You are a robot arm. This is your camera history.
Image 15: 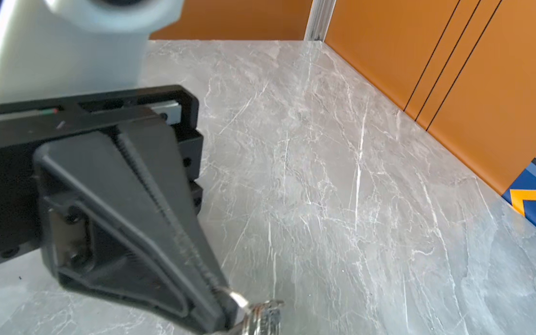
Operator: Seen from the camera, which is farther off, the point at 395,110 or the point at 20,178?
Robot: The point at 395,110
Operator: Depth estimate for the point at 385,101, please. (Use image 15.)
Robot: 69.9 cm
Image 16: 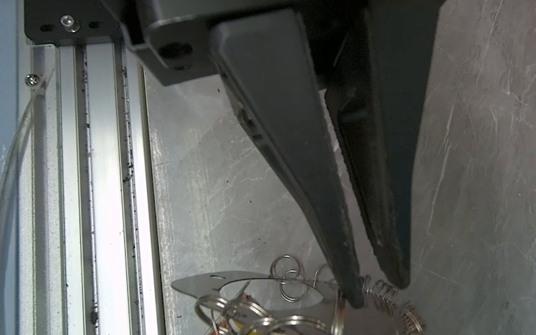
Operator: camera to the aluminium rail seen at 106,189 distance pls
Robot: 28.7 cm
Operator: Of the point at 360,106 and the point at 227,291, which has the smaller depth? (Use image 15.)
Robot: The point at 227,291
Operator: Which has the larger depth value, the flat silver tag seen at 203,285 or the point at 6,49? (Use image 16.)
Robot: The point at 6,49
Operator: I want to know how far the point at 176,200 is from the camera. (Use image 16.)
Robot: 28.1 cm
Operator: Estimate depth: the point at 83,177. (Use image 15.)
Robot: 12.3 cm
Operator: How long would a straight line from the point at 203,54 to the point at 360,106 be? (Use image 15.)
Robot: 31.9 cm
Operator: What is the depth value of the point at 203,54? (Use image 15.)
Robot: 66.3 cm
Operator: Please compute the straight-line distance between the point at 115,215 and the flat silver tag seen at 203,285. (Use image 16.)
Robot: 8.6 cm
